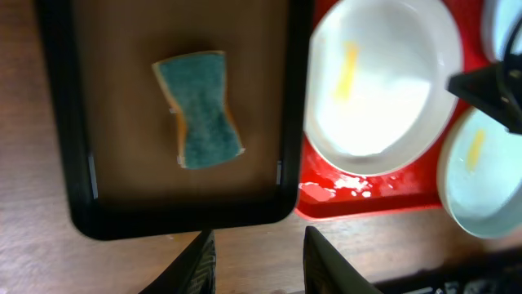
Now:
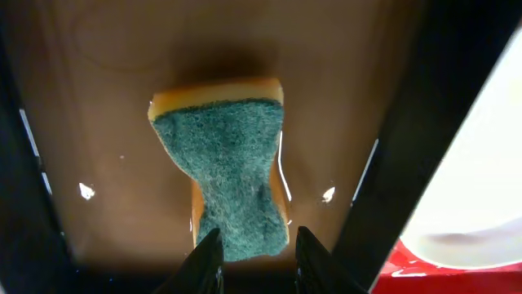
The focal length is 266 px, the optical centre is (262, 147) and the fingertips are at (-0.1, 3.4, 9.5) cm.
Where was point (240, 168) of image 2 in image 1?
[206, 94]
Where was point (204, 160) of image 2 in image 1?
[185, 88]
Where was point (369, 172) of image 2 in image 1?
[284, 108]
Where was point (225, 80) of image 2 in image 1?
[193, 53]
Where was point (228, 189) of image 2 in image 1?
[200, 108]
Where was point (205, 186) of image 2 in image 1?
[186, 107]
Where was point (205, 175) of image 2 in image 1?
[186, 99]
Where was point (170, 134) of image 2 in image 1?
[166, 73]
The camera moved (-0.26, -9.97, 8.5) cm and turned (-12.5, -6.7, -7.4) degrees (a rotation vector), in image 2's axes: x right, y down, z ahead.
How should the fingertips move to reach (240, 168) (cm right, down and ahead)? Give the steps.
Match in image 1: (206, 94)
Lens distortion: small
Without the rotation = (206, 94) rotated by (12.5, 6.7, 7.4) degrees = (247, 26)
Parallax in y = 26 − 168 = -142 px
Pixels from centre = 26 − 147 = -121 px
Depth = (focal length × move down − pixels from centre × move ahead) / parallax = (266 × (-9.97) − (-121) × 8.5) / (-142) = (-2652.02 − (-1028.5)) / (-142) = -1623.52 / (-142) = 11.4 cm
Right of the camera = (x − centre x) × depth / focal length = (240 − 262) × 11.4 / 266 = -0.9 cm
Down from the camera = (y − centre y) × depth / focal length = (168 − 147) × 11.4 / 266 = 0.9 cm
From the fingertips = (right, down, depth) − fingertips = (-0.9, 0.9, 11.4) − (-0.1, 3.4, 9.5) = (-0.8, -2.5, 1.9) cm
Would the fingertips close on that exact spot? no
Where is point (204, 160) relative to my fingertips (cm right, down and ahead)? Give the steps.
Match in image 1: (185, 88)
Lens distortion: small
Without the rotation = (185, 88) rotated by (12.5, 6.7, 7.4) degrees = (226, 17)
Parallax in y = 17 − 160 = -143 px
Pixels from centre = 17 − 147 = -130 px
Depth = (focal length × move down − pixels from centre × move ahead) / parallax = (266 × (-9.97) − (-130) × 8.5) / (-143) = (-2652.02 − (-1105)) / (-143) = -1547.02 / (-143) = 10.8 cm
Right of the camera = (x − centre x) × depth / focal length = (204 − 262) × 10.8 / 266 = -2.4 cm
Down from the camera = (y − centre y) × depth / focal length = (160 − 147) × 10.8 / 266 = 0.5 cm
From the fingertips = (right, down, depth) − fingertips = (-2.4, 0.5, 10.8) − (-0.1, 3.4, 9.5) = (-2.3, -2.9, 1.3) cm
Would the fingertips close on that exact spot? no
